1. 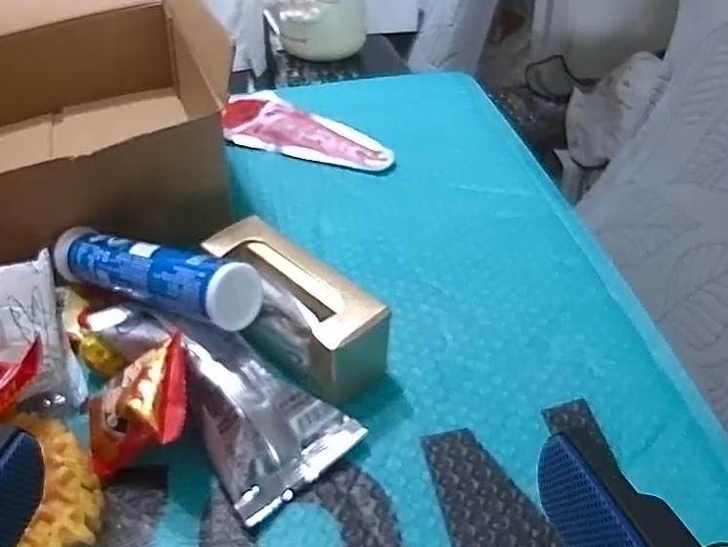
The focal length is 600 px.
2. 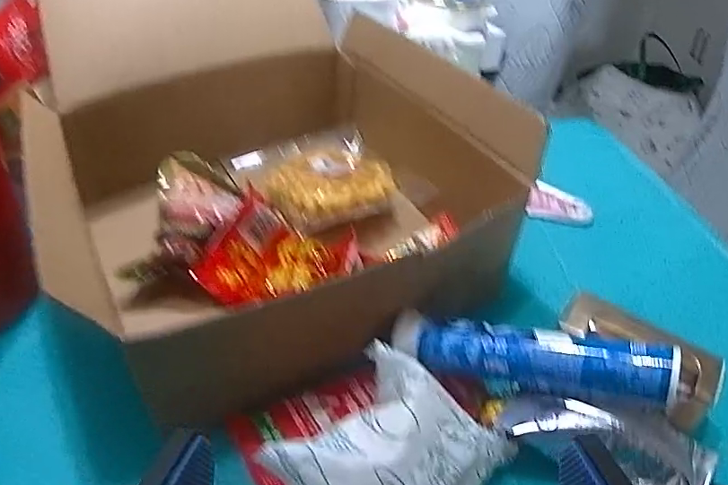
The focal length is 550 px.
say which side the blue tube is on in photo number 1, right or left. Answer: left
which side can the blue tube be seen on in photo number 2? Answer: right
